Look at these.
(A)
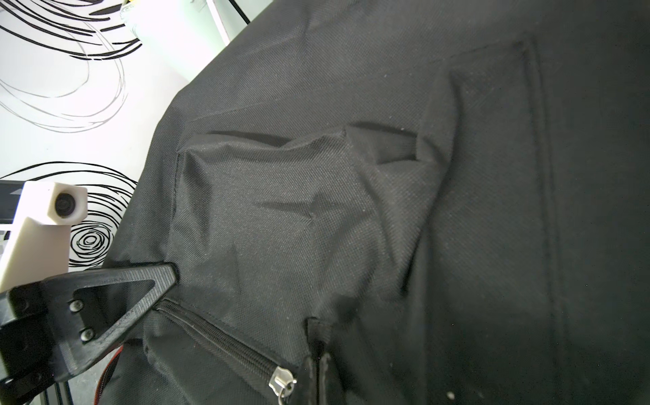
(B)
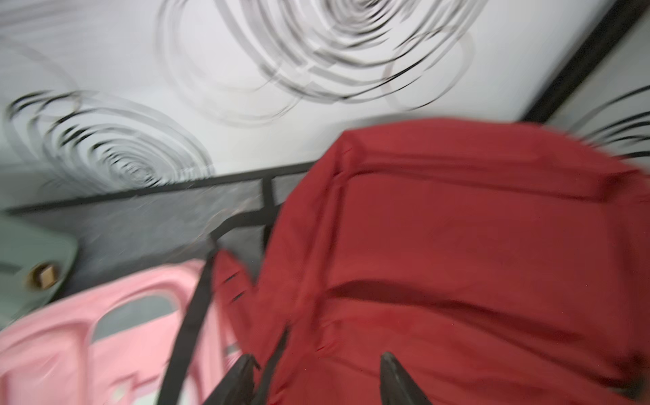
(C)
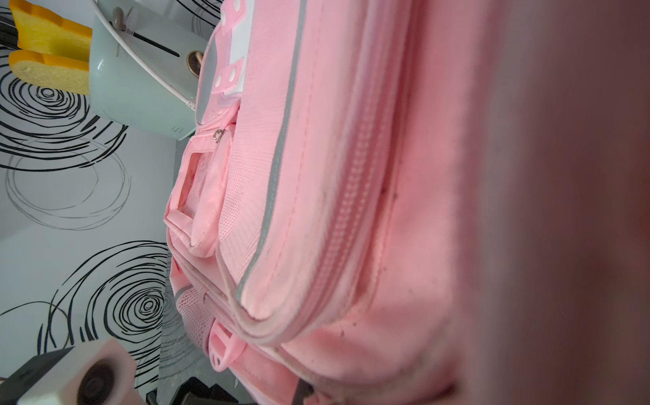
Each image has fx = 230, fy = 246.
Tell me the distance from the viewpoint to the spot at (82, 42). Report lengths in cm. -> 29 cm or so.
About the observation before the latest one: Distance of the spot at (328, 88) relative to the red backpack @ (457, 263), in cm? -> About 30 cm, straight-line.
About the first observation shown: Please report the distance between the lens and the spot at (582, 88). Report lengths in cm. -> Approximately 7 cm.
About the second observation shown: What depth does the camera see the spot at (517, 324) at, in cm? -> Looks like 20 cm.
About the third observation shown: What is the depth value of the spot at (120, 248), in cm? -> The camera is 47 cm from the spot at (120, 248).
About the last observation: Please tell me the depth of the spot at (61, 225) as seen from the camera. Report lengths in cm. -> It's roughly 43 cm from the lens.
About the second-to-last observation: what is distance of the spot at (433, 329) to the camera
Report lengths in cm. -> Maybe 21 cm.
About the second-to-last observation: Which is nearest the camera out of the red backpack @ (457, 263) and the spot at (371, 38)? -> Looks like the red backpack @ (457, 263).
